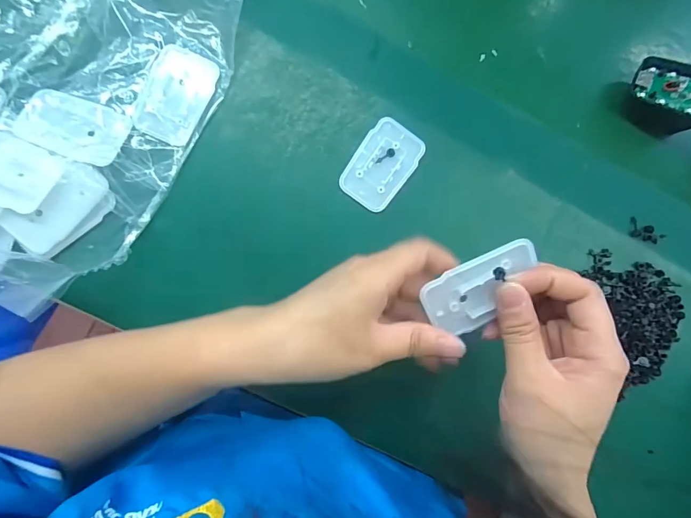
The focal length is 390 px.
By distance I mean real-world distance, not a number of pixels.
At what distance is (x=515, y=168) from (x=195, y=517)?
320mm

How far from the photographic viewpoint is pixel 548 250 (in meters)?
0.324

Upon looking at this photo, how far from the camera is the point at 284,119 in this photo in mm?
307

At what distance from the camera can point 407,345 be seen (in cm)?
21.3

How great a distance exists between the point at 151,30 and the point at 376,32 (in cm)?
16.9

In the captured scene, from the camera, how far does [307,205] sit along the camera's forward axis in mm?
316

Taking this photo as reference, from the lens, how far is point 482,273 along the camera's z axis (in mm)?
216

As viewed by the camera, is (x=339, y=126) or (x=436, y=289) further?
(x=339, y=126)

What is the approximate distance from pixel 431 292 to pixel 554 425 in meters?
0.090

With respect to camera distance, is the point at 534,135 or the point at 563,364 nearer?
the point at 563,364

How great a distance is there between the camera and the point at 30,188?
277 mm

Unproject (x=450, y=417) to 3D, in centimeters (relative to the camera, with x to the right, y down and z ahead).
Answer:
(8.6, 13.0, 31.6)

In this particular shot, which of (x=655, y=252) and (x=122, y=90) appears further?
(x=655, y=252)

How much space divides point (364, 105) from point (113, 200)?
20.0 centimetres

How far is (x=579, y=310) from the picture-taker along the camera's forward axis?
0.203 metres

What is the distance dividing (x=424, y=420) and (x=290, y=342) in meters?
0.183

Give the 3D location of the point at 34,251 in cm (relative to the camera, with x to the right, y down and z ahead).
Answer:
(-21.4, -0.5, 28.2)

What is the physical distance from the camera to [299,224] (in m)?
0.317

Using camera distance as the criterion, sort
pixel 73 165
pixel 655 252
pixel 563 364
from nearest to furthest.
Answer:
pixel 563 364
pixel 73 165
pixel 655 252

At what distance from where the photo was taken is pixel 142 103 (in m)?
0.295

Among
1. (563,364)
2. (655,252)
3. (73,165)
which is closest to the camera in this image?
(563,364)

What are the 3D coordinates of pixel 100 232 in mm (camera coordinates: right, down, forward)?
(-175, -19, 291)

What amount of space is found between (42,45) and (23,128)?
0.060 metres
